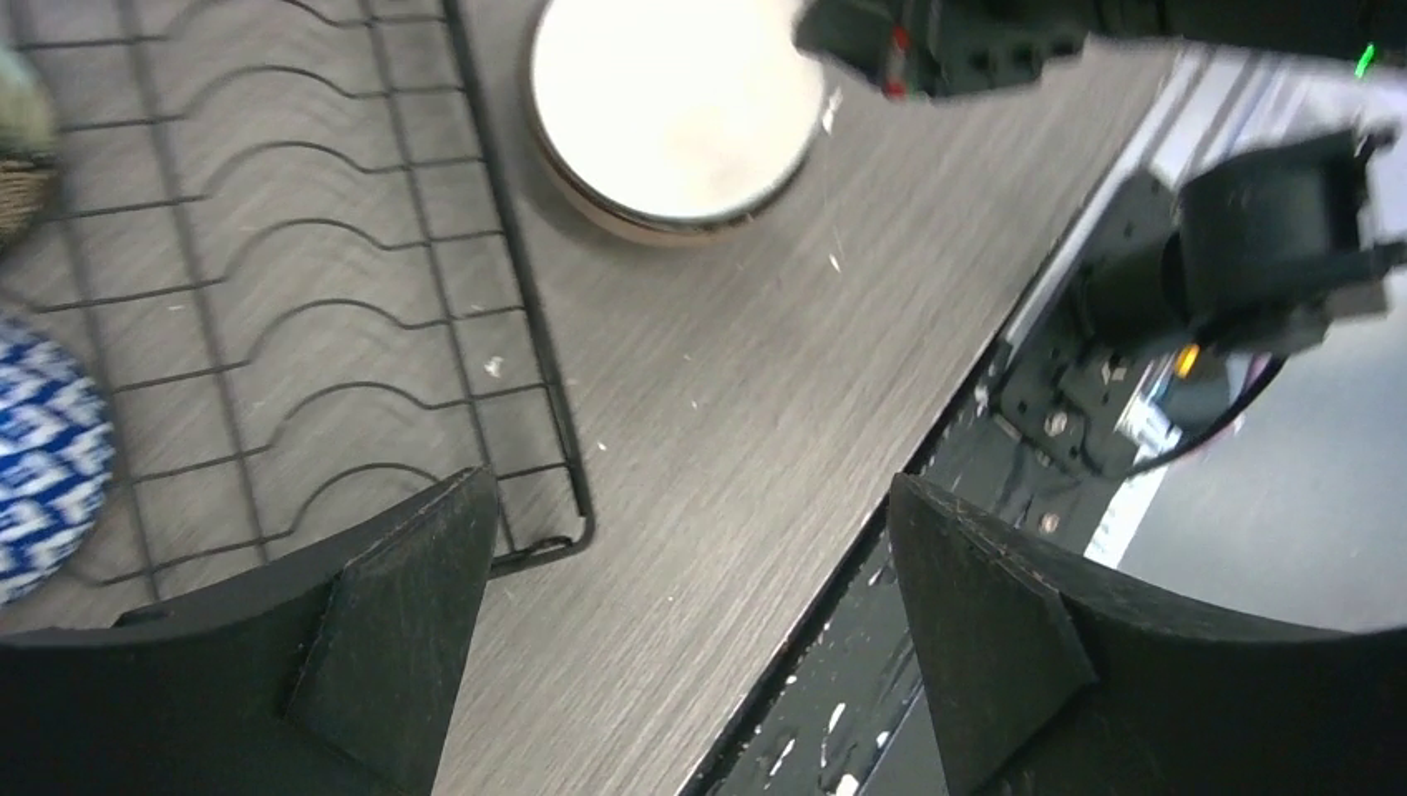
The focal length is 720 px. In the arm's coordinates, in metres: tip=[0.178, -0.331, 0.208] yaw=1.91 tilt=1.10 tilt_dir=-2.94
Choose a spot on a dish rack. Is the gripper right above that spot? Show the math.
Dish rack: at (271, 264)
Spot straight below the gripper: (597, 519)
Gap right in the image ≈ -0.139 m
Gap up in the image ≈ 0.107 m
Image right, in the arm's axes = (cos(yaw), sin(yaw)) = (cos(1.91), sin(1.91)) = (-0.333, 0.943)
Image up, in the arm's axes = (-sin(yaw), cos(yaw)) = (-0.943, -0.333)
Move = gap right × image right + gap up × image up = -0.139 × (-0.333, 0.943) + 0.107 × (-0.943, -0.333) = (-0.055, -0.167) m
New position = tip + move = (0.178, -0.331) + (-0.055, -0.167) = (0.123, -0.498) m
Distance to move = √((-0.055)² + (-0.167)²) = 0.176 m
Lined up (within 0.02 m)? 0.176 ≥ 0.02, so no
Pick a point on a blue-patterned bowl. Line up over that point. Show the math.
Blue-patterned bowl: at (55, 427)
Spot straight below the gripper: (597, 519)
Gap right in the image ≈ -0.187 m
Gap up in the image ≈ 0.029 m
Image right, in the arm's axes = (cos(yaw), sin(yaw)) = (cos(1.91), sin(1.91)) = (-0.333, 0.943)
Image up, in the arm's axes = (-sin(yaw), cos(yaw)) = (-0.943, -0.333)
Move = gap right × image right + gap up × image up = -0.187 × (-0.333, 0.943) + 0.029 × (-0.943, -0.333) = (0.035, -0.186) m
New position = tip + move = (0.178, -0.331) + (0.035, -0.186) = (0.213, -0.517) m
Distance to move = √(0.035² + (-0.186)²) = 0.189 m
Already lined up (within 0.02 m)? 0.189 ≥ 0.02, so no
